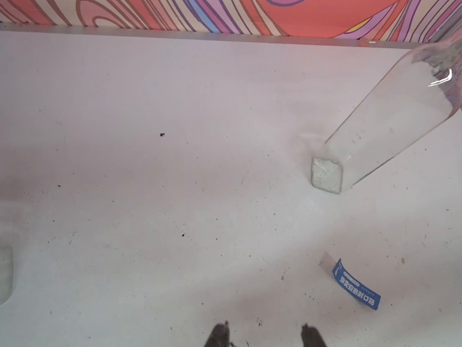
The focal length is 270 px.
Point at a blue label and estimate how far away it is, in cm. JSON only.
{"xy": [363, 294], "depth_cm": 34.2}
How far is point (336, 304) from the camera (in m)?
0.33
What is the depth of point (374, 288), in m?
0.36
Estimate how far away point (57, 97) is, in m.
0.32
